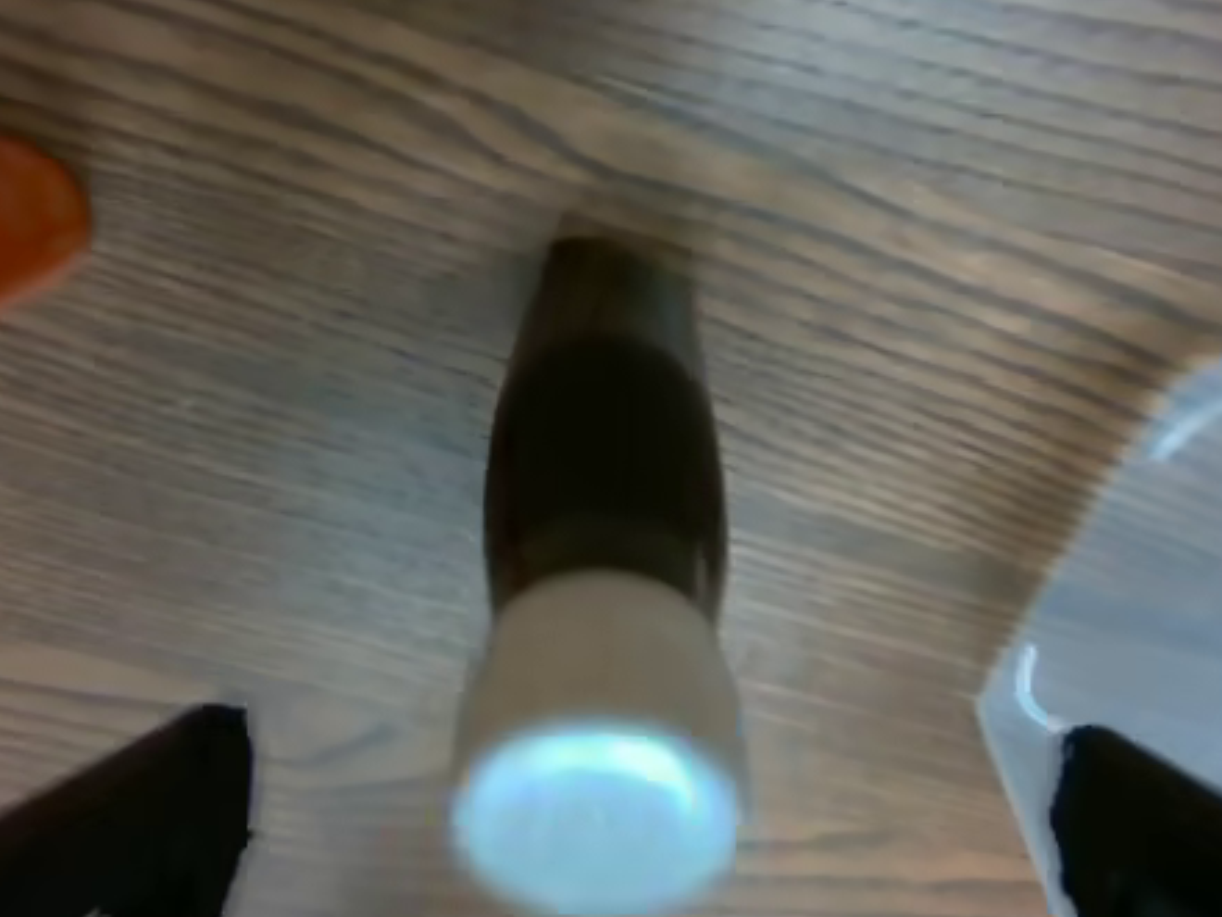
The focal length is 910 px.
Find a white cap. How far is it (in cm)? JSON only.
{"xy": [601, 796], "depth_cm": 8.0}
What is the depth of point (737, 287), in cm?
17.6
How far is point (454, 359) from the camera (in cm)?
18.2
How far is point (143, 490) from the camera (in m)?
0.194
